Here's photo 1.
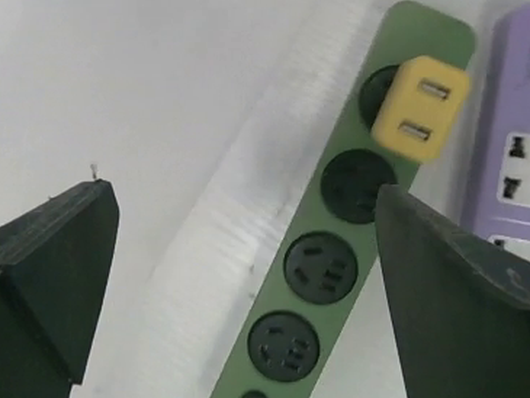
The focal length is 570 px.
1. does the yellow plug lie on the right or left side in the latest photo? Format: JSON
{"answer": "right"}
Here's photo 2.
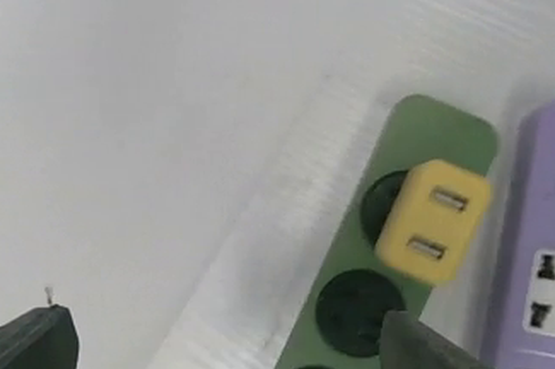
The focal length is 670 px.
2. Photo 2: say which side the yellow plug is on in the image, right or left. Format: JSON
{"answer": "right"}
